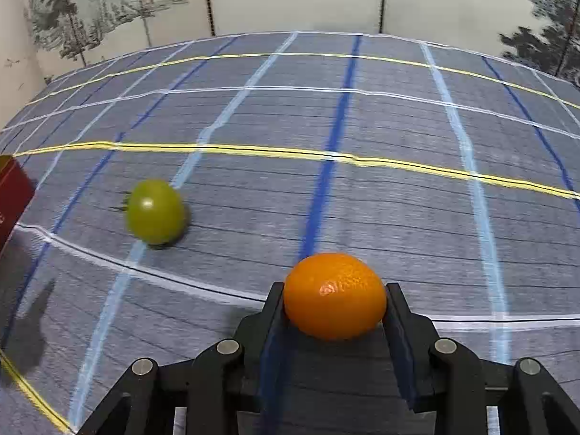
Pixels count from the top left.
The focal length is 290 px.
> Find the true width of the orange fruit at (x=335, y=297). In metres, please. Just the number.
0.037
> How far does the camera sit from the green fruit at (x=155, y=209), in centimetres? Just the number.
13.4
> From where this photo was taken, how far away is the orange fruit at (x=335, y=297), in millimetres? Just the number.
96
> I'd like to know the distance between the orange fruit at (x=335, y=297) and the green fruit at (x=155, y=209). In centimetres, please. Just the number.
10.6
